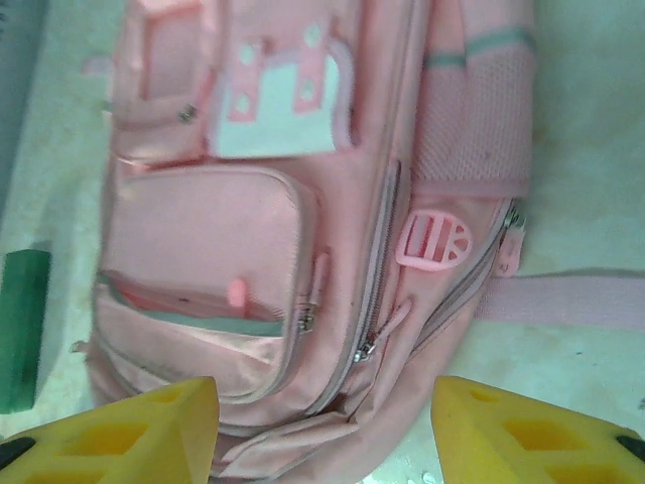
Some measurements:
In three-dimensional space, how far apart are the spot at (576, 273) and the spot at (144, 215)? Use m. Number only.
0.301
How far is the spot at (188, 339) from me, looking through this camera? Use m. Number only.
0.255
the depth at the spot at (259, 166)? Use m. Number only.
0.253
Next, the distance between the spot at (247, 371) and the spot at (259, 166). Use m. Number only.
0.125
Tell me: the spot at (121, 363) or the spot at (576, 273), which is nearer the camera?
spot at (576, 273)
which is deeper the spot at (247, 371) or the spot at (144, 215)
spot at (144, 215)
